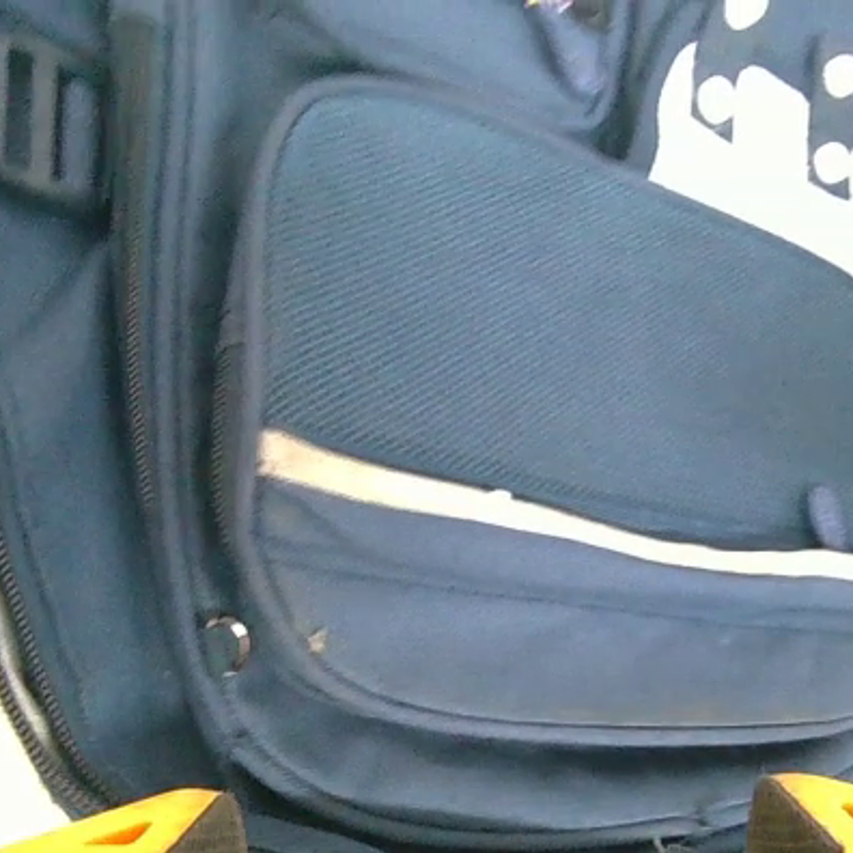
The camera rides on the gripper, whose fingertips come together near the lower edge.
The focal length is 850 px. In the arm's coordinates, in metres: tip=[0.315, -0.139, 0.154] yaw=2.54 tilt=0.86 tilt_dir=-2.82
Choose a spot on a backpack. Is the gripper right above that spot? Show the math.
Backpack: at (554, 539)
Going straight down, the gripper lands at: (232, 762)
Offset right in the image ≈ 0.067 m
Offset up in the image ≈ 0.049 m
Image right, in the arm's axes = (cos(yaw), sin(yaw)) = (cos(2.54), sin(2.54)) = (-0.824, 0.566)
Image up, in the arm's axes = (-sin(yaw), cos(yaw)) = (-0.566, -0.824)
Move = offset right · image right + offset up · image up = 0.067 · (-0.824, 0.566) + 0.049 · (-0.566, -0.824) = (-0.083, -0.002) m
New position = tip + move = (0.315, -0.139) + (-0.083, -0.002) = (0.232, -0.141) m
Length of the move = √((-0.083)² + (-0.002)²) = 0.083 m
Lined up (within 0.02 m)? 0.083 ≥ 0.02, so no
